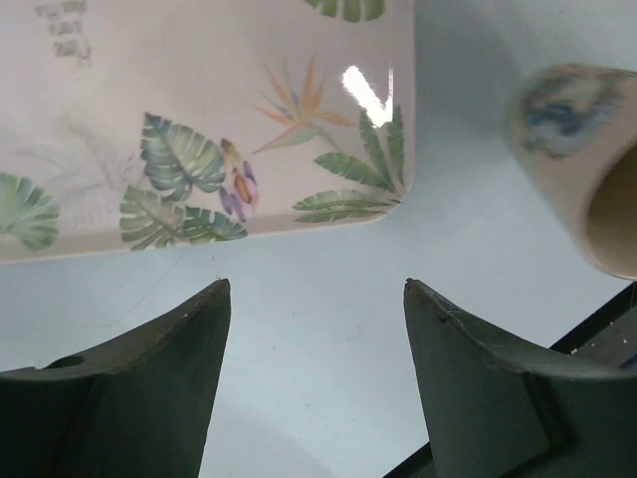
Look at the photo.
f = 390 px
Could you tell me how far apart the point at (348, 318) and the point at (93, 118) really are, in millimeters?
254 millimeters

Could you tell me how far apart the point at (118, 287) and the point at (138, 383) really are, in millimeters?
266 millimeters

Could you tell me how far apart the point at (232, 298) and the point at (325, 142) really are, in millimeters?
149 millimeters

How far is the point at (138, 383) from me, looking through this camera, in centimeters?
7.5 centimeters

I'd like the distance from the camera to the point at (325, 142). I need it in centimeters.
30.2 centimeters

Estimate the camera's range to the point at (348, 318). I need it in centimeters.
35.0 centimeters

